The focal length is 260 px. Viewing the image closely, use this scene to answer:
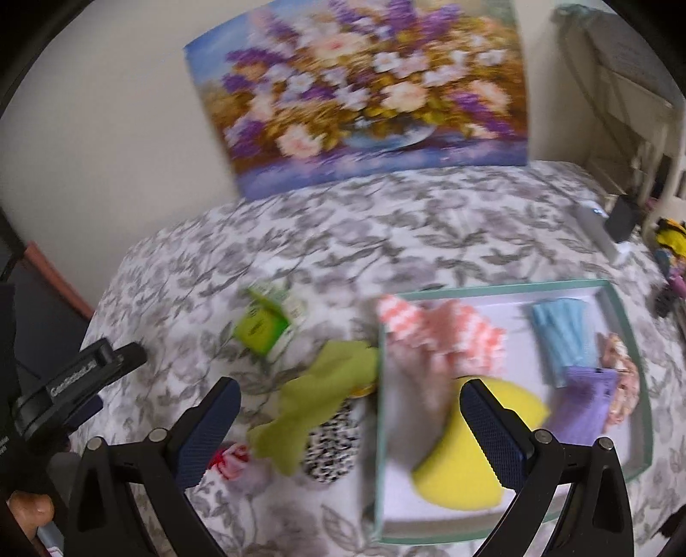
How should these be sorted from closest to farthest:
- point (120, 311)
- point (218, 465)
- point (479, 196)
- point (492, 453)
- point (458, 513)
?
point (492, 453) → point (458, 513) → point (218, 465) → point (479, 196) → point (120, 311)

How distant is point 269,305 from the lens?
28.9 centimetres

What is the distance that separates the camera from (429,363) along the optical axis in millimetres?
213

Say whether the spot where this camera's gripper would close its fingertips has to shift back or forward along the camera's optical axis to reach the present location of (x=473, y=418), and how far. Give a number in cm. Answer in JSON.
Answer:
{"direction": "back", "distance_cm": 4.0}

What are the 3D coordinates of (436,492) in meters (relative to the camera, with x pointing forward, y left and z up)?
(0.137, -0.060, -0.128)

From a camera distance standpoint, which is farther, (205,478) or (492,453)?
(205,478)

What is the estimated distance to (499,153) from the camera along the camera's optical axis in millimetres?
387

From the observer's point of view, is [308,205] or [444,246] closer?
[444,246]

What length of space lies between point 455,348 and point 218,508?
293mm

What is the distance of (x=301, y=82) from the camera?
32.8cm

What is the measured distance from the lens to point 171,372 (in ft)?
1.02

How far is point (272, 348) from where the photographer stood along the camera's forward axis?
0.28 meters

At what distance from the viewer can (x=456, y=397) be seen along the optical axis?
0.17 metres

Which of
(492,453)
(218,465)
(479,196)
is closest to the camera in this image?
(492,453)

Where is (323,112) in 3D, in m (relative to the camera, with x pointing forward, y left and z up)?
(0.372, 0.041, 0.332)

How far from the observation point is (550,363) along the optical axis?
0.20 m

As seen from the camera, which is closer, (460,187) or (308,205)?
(460,187)

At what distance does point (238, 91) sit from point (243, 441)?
545mm

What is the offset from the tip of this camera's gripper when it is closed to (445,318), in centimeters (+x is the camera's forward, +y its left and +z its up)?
(8.8, -8.3, 2.3)

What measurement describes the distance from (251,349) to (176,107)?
0.55 m

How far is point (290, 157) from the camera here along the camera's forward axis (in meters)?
0.44

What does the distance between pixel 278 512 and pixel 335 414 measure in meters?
0.12

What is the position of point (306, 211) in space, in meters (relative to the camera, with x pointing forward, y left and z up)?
(0.438, 0.072, 0.159)

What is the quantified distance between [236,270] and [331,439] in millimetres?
303

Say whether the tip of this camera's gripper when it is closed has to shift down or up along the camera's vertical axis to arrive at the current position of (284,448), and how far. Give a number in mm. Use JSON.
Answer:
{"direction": "down", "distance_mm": 78}

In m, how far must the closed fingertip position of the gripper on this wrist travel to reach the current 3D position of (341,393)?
0.09

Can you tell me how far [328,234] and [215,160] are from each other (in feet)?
1.21
